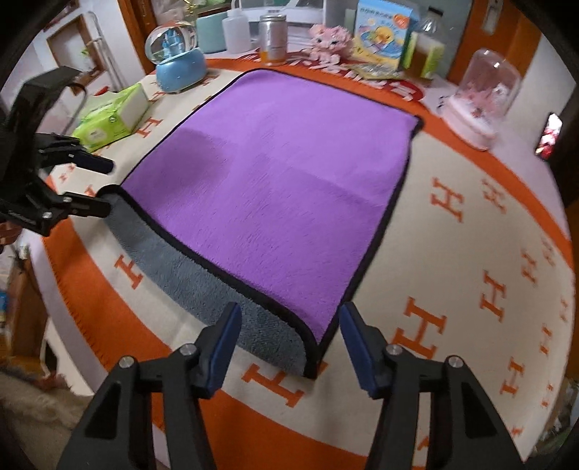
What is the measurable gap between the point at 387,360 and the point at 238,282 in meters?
0.122

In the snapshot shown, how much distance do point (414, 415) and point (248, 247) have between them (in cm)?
16.3

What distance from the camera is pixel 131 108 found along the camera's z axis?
23.8 cm

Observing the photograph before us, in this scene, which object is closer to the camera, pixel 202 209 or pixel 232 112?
pixel 202 209

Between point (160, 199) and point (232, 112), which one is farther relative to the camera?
point (232, 112)

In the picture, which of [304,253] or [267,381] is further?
[304,253]

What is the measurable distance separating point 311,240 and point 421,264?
0.336 ft

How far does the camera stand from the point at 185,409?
45mm

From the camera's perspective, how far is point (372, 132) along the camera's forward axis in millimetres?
226

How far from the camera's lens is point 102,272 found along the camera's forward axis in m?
0.176

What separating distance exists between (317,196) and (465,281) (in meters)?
0.170

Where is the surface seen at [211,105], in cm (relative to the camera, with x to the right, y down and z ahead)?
(-11.4, -20.8, 25.7)

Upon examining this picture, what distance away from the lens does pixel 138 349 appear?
15.0 cm

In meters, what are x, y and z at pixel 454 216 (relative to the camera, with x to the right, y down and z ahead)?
(0.179, -0.036, 0.192)

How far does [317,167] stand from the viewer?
0.208m

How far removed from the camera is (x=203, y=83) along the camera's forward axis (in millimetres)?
301

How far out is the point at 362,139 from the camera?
221 millimetres
